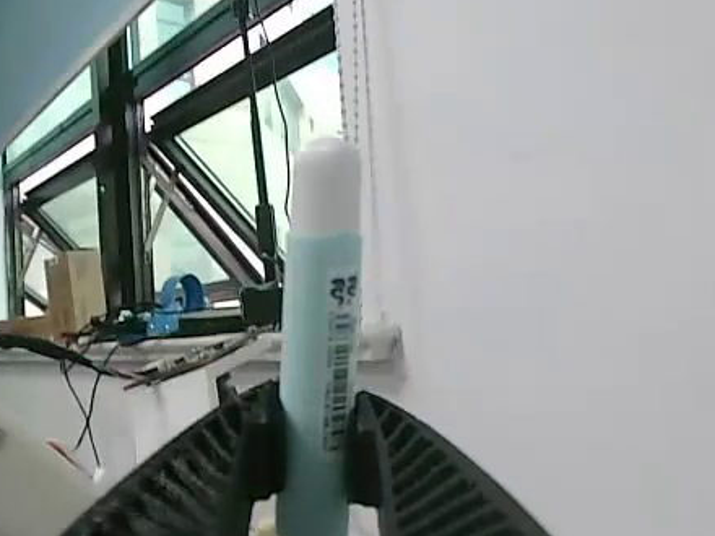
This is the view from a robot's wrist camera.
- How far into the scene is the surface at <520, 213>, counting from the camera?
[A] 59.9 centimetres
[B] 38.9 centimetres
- A
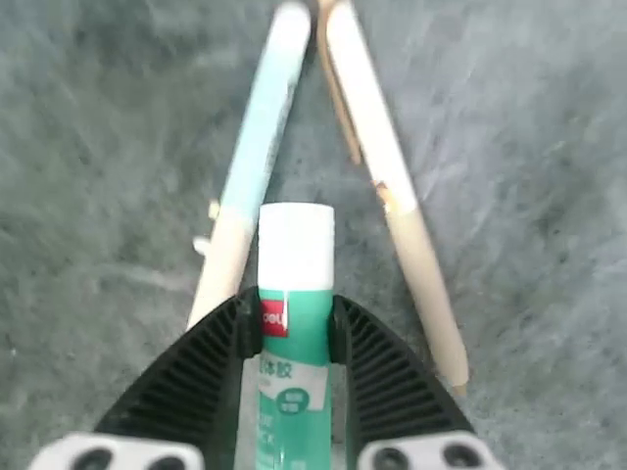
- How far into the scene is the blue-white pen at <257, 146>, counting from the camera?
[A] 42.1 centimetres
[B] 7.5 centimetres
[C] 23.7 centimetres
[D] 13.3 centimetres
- D
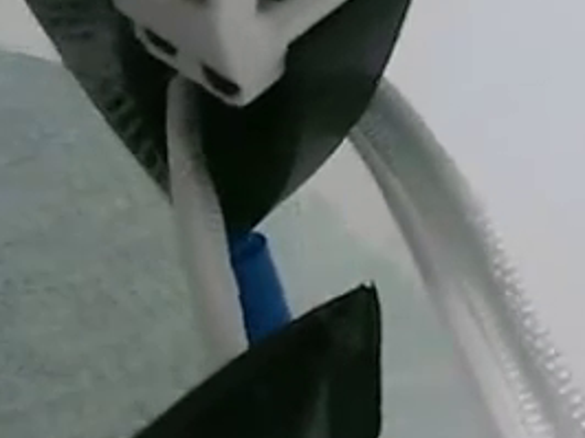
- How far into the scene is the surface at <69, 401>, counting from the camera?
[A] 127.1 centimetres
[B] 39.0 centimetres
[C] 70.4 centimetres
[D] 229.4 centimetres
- B
